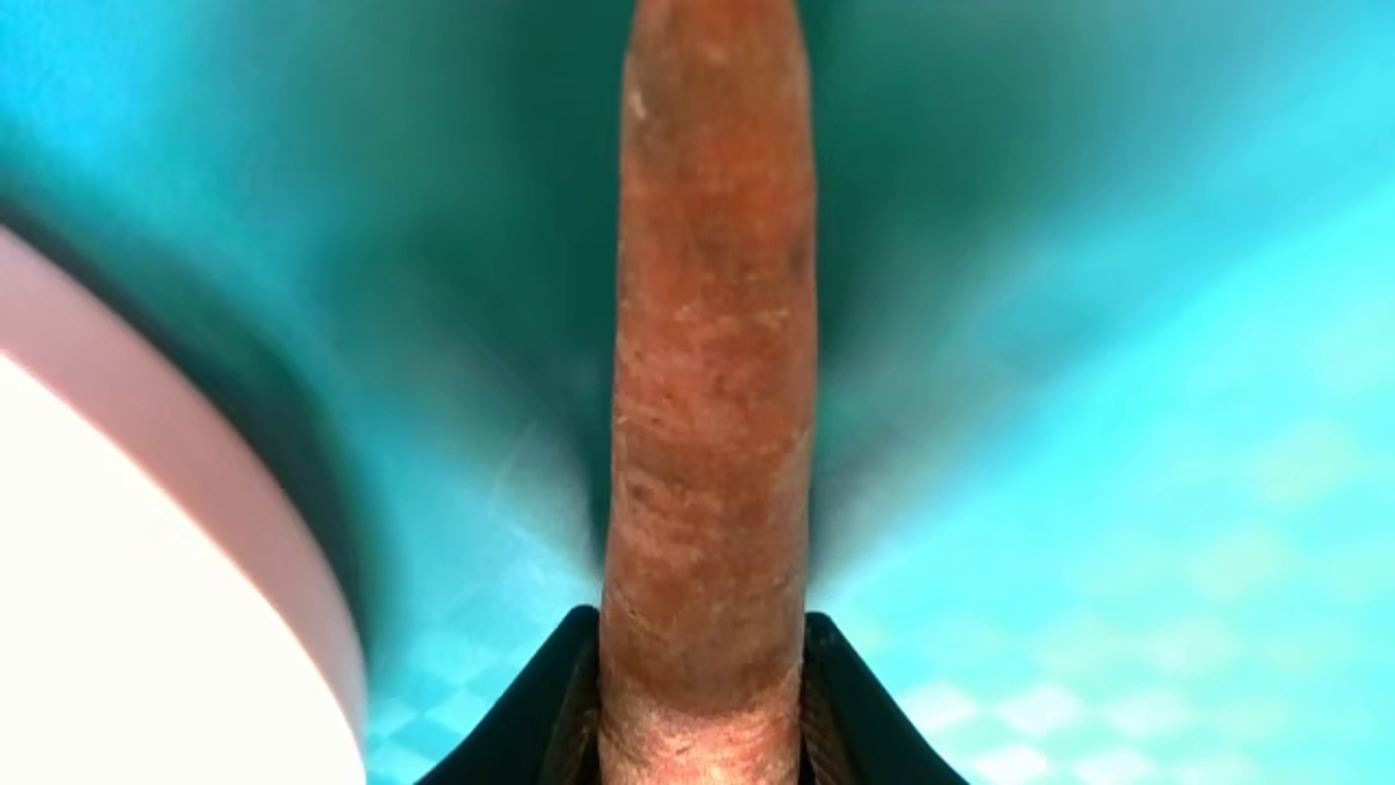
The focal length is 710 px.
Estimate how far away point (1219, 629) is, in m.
0.108
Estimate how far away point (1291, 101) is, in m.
0.068
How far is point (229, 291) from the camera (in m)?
0.084
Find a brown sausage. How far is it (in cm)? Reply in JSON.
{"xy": [720, 334], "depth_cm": 6.6}
